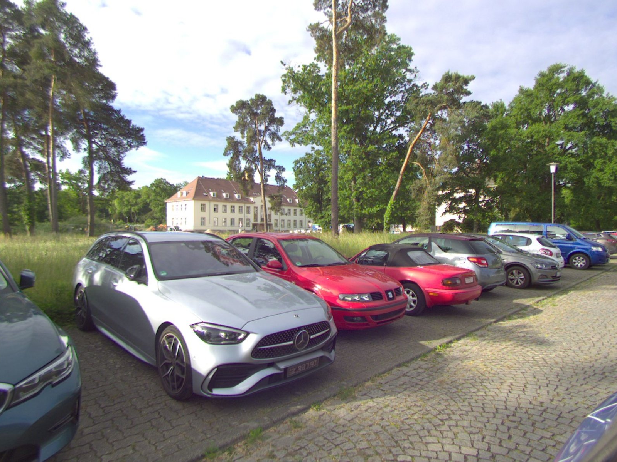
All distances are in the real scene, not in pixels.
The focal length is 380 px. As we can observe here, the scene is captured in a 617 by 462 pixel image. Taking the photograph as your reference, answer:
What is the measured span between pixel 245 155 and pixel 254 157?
2.41m

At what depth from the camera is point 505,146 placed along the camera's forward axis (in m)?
63.2

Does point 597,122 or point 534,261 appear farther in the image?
point 597,122

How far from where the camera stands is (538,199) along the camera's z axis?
59.6 metres

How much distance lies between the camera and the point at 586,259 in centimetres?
1664

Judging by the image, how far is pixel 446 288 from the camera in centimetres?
673

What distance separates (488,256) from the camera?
29.6ft

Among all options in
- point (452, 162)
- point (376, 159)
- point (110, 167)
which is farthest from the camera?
point (376, 159)

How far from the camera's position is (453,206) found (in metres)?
54.7

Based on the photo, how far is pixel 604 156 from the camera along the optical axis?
56.1 m

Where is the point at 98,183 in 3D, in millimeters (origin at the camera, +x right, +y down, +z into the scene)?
(-24705, -5386, 43802)

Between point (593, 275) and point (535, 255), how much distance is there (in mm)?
4954

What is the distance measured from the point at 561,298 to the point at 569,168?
2215 inches

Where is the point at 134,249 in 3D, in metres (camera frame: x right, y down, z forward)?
(-2.25, 0.23, 4.85)

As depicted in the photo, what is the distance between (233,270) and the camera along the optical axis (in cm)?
478

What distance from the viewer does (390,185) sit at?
4865 cm

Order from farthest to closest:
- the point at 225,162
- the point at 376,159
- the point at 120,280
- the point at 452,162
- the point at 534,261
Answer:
1. the point at 376,159
2. the point at 225,162
3. the point at 452,162
4. the point at 534,261
5. the point at 120,280

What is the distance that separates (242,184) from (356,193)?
18.9 metres

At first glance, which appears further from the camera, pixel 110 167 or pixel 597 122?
pixel 597 122

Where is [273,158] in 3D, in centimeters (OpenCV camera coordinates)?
(-554, -1095, 5930)

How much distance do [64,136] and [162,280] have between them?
160ft

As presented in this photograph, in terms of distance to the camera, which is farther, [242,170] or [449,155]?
[242,170]

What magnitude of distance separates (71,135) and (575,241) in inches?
1690
